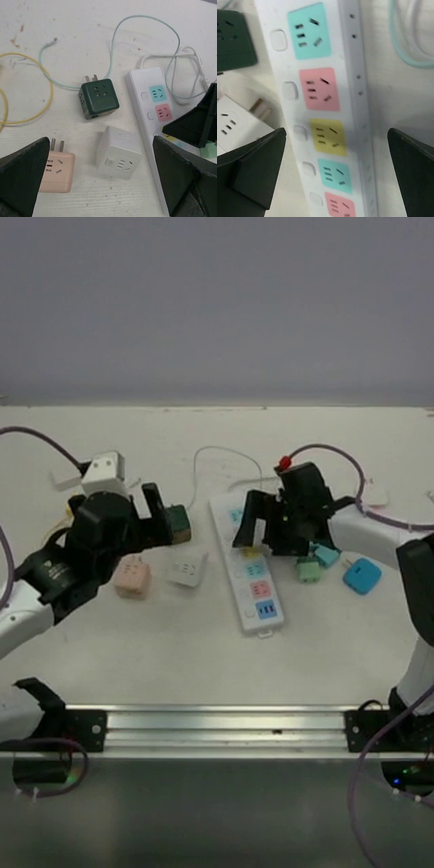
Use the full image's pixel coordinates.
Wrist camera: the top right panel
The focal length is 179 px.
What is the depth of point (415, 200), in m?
0.098
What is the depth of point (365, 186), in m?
0.161
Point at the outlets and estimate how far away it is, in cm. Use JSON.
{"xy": [321, 88], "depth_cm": 13.7}
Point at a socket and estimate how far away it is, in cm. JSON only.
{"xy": [357, 68], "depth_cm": 13.1}
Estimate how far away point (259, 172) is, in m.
0.101
